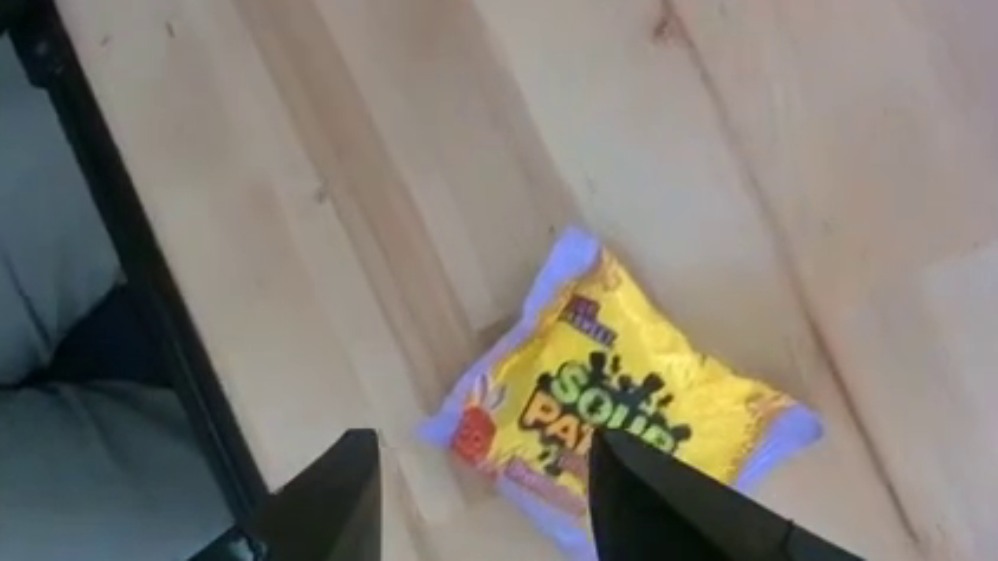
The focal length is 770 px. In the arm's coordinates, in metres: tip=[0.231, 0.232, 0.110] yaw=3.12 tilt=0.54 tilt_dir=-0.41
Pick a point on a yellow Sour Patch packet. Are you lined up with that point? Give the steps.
Yellow Sour Patch packet: pixel (627, 401)
Going straight down, the gripper lands at: (658, 364)
Error right in the picture ≈ -0.007 m
Error up in the picture ≈ -0.010 m
Picture right, in the arm's axes = (cos(yaw), sin(yaw)) = (cos(3.12), sin(3.12)) = (-1.000, 0.022)
Picture up, in the arm's axes = (-sin(yaw), cos(yaw)) = (-0.022, -1.000)
Move = error right * picture right + error up * picture up = -0.007 * (-1.000, 0.022) + (-0.010) * (-0.022, -1.000) = (0.007, 0.010) m
New position = tip + move = (0.231, 0.232) + (0.007, 0.010) = (0.238, 0.242) m
Distance to move = sqrt(0.007^2 + 0.010^2) = 0.012 m
Lined up (within 0.02 m)? 0.012 < 0.02, so yes
